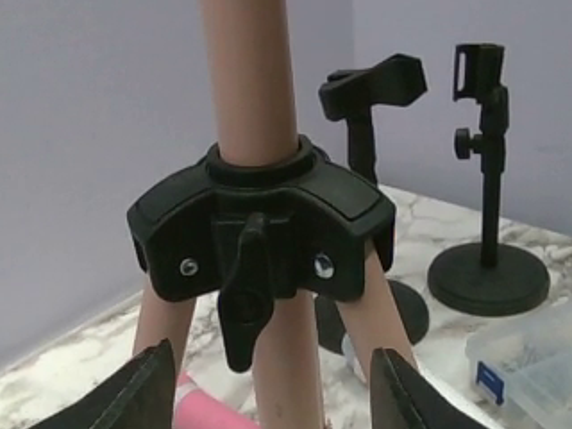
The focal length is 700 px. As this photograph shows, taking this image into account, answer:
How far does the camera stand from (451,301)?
643 millimetres

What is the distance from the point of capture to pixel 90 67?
2.095 feet

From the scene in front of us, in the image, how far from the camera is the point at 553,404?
461 millimetres

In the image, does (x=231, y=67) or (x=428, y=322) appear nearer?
(x=231, y=67)

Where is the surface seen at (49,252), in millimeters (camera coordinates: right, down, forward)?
(-218, 36, 650)

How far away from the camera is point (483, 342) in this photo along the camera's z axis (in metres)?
0.53

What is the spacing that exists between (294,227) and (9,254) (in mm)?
525

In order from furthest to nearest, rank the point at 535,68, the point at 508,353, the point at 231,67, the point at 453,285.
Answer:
1. the point at 535,68
2. the point at 453,285
3. the point at 508,353
4. the point at 231,67

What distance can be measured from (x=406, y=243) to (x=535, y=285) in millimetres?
161

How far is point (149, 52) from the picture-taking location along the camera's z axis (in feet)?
2.24

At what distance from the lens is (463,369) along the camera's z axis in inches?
22.17

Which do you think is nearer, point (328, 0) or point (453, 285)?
point (453, 285)

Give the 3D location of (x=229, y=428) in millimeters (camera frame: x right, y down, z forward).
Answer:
(-39, 149, 479)

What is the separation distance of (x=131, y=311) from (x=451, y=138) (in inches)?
17.03

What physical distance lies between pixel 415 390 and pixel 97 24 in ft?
1.93

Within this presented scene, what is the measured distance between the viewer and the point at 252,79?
15.5 cm

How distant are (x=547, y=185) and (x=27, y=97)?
0.55m

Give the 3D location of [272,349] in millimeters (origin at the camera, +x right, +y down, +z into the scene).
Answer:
(-4, 36, 185)

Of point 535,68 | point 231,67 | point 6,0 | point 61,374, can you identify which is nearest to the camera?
point 231,67

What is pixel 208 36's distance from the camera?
154 millimetres

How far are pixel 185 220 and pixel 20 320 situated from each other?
54.0cm

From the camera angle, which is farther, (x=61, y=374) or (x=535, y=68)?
(x=535, y=68)

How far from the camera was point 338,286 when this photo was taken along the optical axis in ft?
0.53
